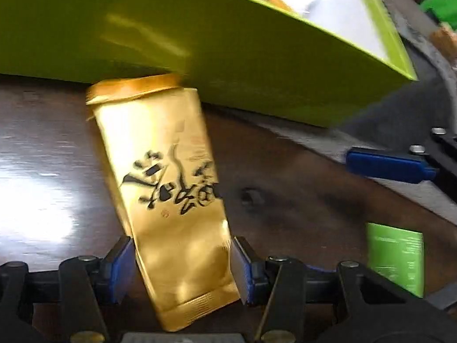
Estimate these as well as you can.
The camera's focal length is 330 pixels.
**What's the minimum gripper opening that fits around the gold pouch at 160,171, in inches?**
Looks like 2.2 inches.

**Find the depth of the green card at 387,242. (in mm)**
Estimated at 254 millimetres.

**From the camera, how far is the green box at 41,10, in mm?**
Looks like 132 millimetres.

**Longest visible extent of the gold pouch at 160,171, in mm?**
133 millimetres.

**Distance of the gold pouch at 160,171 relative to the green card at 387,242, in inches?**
Around 9.0 inches.

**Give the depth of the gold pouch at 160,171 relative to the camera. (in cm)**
16.9 centimetres.

